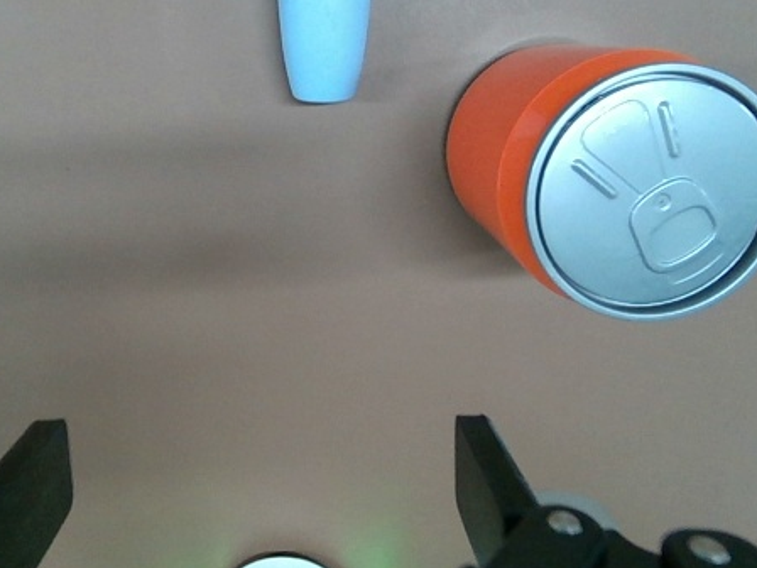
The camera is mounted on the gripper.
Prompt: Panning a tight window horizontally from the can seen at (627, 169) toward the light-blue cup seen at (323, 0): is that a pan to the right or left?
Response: Left

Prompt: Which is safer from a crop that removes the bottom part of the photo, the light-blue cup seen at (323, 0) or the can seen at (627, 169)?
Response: The light-blue cup

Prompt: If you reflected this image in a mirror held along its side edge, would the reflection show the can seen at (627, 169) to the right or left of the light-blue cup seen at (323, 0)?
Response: Left

